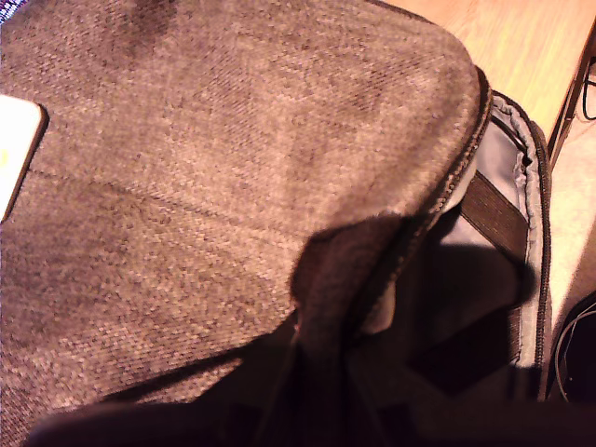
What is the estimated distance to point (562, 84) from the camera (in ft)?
1.127

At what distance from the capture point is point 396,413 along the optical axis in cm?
6.7

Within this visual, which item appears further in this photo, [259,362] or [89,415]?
[259,362]

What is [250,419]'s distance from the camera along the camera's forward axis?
6.8 cm

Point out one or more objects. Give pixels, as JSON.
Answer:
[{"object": "grey Google backpack", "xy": [214, 167]}]

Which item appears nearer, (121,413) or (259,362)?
(121,413)

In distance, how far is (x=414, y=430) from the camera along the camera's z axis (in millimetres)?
57

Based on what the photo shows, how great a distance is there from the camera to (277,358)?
0.318ft

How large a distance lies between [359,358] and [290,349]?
0.017 metres

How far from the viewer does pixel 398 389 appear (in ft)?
0.270

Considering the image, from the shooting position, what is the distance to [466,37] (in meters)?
0.381

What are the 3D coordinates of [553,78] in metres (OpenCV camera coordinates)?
(0.204, -0.123, 0.346)

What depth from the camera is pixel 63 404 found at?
0.154 metres

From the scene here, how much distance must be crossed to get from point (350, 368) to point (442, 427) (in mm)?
42

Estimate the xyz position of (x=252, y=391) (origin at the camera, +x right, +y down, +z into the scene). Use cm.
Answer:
(-1.0, 3.2, 8.3)

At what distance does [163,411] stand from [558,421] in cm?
5.2
